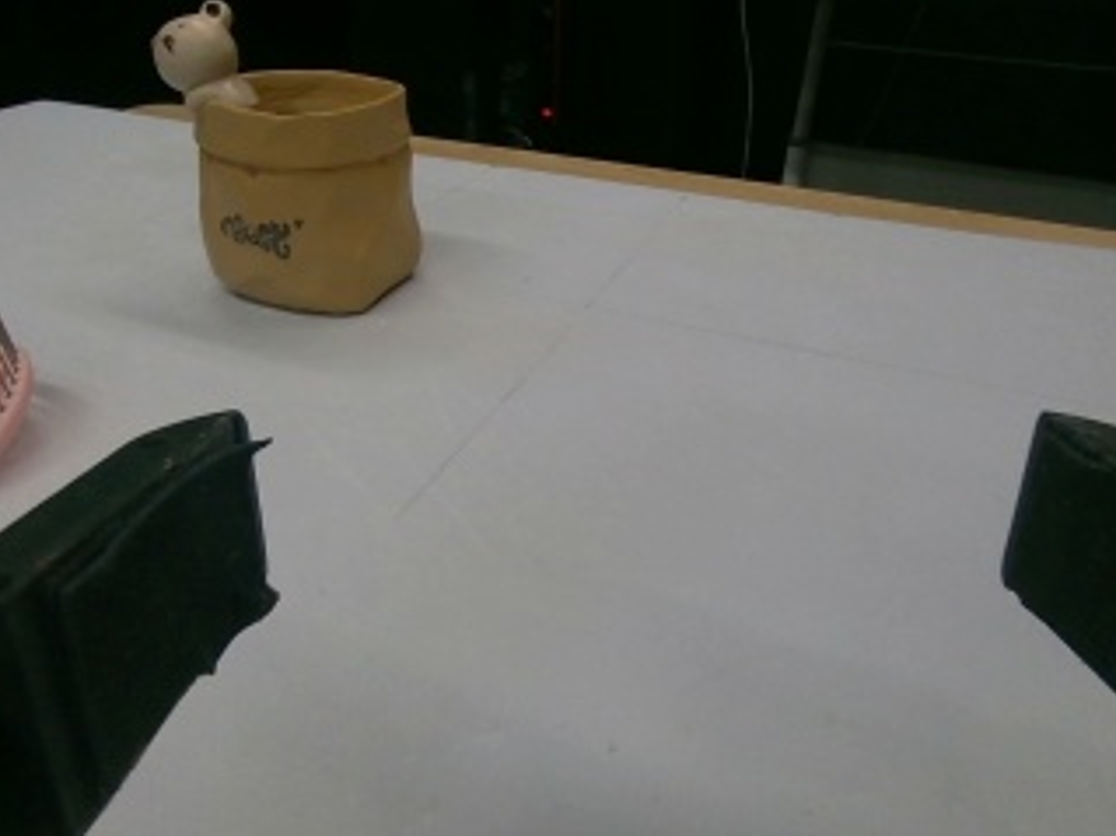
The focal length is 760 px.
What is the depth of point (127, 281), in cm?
32.0
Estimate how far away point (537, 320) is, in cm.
29.6
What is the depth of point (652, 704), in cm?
15.8
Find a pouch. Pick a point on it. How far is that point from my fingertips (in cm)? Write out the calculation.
Where the fingertips would meet: at (629, 459), depth ≈ 11.2 cm
Pouch: at (306, 190), depth ≈ 26.8 cm
Ahead = object depth - fingertip depth = 26.8 - 11.2 = 15.6 cm
Right of the fingertips ≈ -10.2 cm
Down from the fingertips ≈ -8.6 cm
Straight-line distance = √(ahead² + right² + down²) = √(15.6² + (-10.2)² + (-8.6)²) = 20.5 cm
